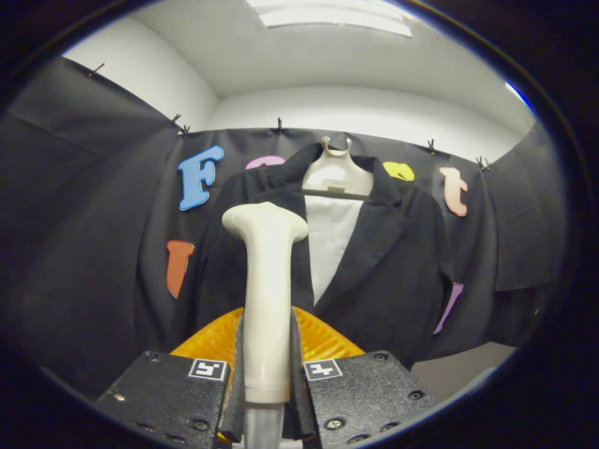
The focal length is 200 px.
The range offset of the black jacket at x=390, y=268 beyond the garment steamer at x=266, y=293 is 128mm.
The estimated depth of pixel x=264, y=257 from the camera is 134mm.
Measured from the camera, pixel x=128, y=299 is 572mm away.
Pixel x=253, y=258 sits 137mm from the camera.
